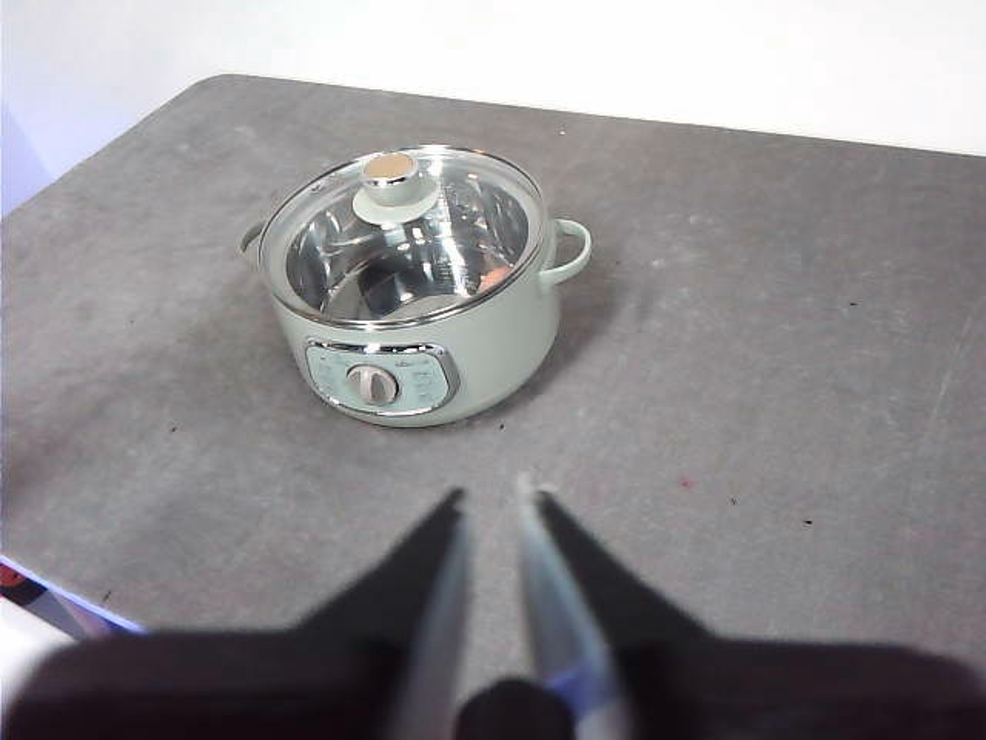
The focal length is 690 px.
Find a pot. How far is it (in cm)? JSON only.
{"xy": [413, 316], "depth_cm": 50.5}
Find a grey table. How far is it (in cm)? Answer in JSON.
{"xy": [741, 370], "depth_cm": 60.8}
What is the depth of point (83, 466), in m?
0.613
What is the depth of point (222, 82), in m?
1.134
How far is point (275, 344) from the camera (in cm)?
69.2
